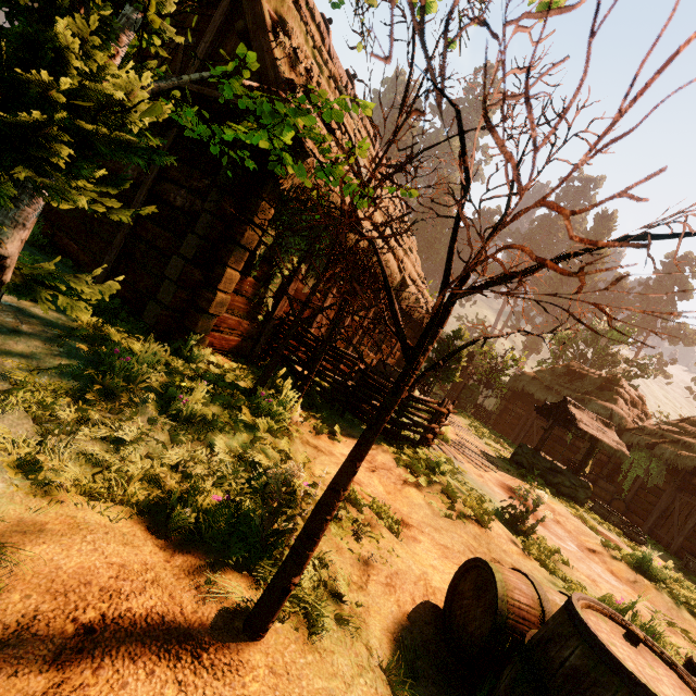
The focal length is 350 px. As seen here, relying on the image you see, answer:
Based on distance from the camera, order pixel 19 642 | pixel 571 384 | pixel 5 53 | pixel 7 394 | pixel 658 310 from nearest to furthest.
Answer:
pixel 19 642
pixel 5 53
pixel 7 394
pixel 571 384
pixel 658 310

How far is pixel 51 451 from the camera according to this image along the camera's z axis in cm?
252

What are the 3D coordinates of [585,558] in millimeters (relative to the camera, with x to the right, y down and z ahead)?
(4532, 4013, 6637)

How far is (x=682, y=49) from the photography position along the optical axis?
1.47 ft

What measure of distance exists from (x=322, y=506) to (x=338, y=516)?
5.78 ft

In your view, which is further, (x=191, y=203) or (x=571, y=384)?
(x=571, y=384)

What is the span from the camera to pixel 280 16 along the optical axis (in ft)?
19.5

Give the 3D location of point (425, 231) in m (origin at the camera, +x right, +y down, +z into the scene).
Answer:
(13.30, -20.00, 59.53)

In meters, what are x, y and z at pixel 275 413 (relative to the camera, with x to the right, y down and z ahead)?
(-0.92, 0.84, 4.43)

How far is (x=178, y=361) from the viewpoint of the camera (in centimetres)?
475

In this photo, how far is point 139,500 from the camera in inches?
97.7

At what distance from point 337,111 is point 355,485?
3.67 metres

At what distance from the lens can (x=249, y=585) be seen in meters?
2.16

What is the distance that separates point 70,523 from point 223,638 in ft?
3.59

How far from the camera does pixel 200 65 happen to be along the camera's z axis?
6332 mm

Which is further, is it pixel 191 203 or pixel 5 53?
pixel 191 203

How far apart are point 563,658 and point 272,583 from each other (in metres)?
1.40

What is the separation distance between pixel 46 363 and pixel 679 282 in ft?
233

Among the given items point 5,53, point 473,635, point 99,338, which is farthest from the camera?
point 99,338

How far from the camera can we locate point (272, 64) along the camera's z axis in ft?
16.2

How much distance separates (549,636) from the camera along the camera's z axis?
1.68 m

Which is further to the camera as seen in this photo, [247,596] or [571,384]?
[571,384]

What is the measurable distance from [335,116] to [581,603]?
310 centimetres
